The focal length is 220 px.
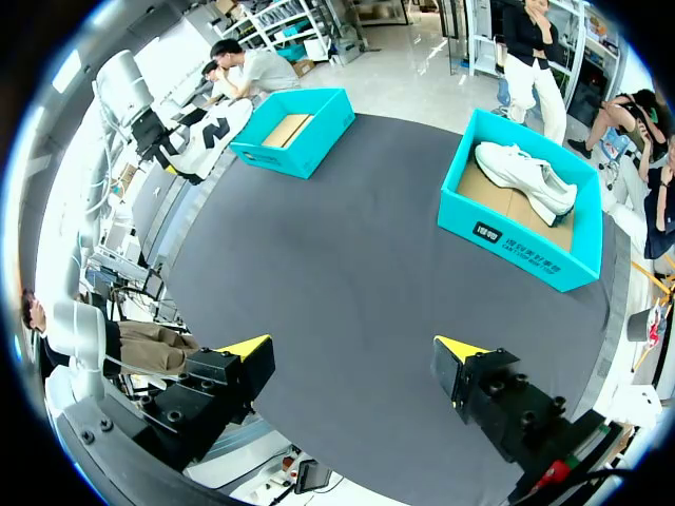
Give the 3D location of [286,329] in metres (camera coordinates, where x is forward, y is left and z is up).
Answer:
(0.509, 0.166, -0.172)

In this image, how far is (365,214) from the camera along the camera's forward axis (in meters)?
0.539

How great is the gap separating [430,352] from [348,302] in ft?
0.690

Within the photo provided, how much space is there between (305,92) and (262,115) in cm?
21.6

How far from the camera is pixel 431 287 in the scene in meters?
0.445

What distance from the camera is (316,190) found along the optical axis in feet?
1.995

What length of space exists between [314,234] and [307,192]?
0.145 m

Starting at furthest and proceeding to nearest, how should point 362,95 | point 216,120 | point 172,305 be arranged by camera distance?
point 362,95 → point 172,305 → point 216,120

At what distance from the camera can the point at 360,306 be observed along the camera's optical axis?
476 mm

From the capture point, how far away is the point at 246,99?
45.4cm

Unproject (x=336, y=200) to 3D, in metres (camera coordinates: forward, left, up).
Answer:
(0.576, 0.045, 0.156)

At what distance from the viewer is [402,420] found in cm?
37.5

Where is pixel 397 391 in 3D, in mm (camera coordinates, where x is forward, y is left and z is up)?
(399, -90, -277)

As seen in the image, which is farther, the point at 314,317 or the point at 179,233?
the point at 179,233

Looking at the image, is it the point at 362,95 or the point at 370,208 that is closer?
the point at 370,208

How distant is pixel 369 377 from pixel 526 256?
41.3 centimetres

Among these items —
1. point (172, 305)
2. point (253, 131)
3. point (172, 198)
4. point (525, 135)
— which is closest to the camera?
point (525, 135)

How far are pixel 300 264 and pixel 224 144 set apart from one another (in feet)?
1.224

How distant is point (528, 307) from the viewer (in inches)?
14.36

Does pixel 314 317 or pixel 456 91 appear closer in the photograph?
pixel 314 317

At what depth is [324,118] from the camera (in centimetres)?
55.1

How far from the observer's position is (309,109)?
0.708 m

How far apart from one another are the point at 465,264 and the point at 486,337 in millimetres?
166
